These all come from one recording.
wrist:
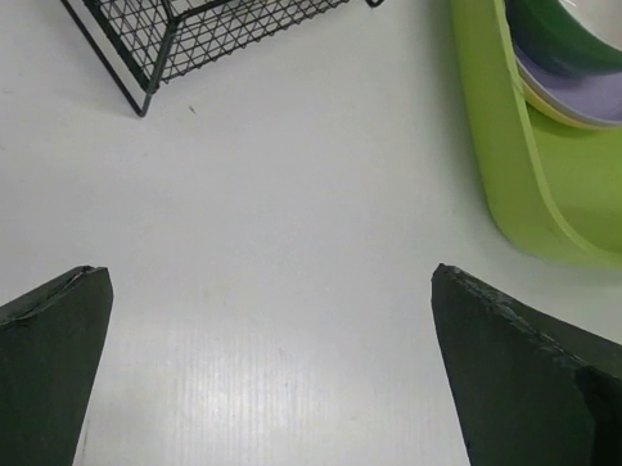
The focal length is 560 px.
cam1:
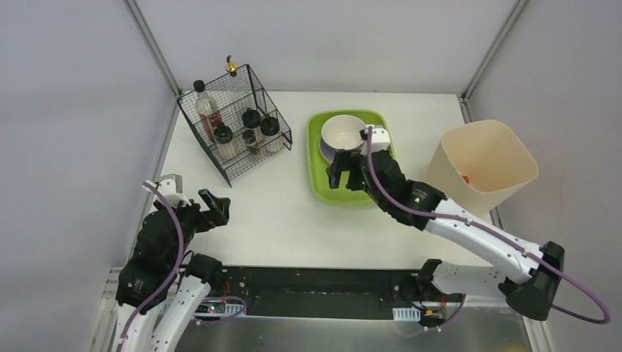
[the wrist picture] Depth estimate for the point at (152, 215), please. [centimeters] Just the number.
36.5
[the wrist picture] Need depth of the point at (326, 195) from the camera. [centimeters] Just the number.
42.3
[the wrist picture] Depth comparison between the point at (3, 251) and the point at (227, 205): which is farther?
point at (227, 205)
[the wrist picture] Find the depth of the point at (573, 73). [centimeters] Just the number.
52.2
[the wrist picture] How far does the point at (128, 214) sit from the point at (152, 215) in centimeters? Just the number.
1.5
